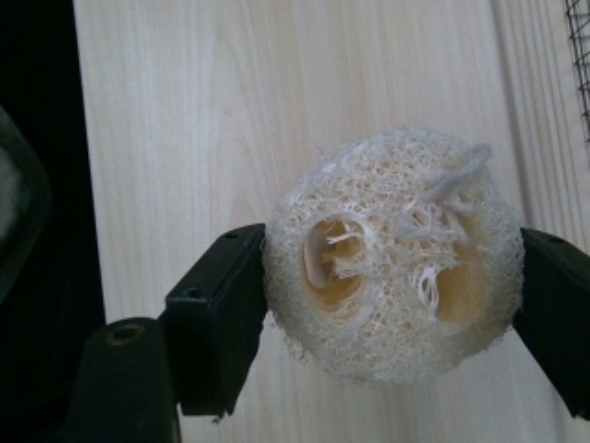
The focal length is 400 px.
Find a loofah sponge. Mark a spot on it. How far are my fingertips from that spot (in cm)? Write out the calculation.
Where the fingertips would meet: pixel (379, 244), depth ≈ 11.2 cm
Loofah sponge: pixel (393, 246), depth ≈ 8.3 cm
Forward = object depth - fingertip depth = 8.3 - 11.2 = -2.9 cm
Right of the fingertips ≈ 0.1 cm
Down from the fingertips ≈ -0.1 cm
Straight-line distance = √(forward² + right² + down²) = √((-2.9)² + 0.1² + (-0.1)²) = 2.9 cm
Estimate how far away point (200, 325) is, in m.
0.067
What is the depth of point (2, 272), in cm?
26.9
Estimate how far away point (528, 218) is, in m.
0.198
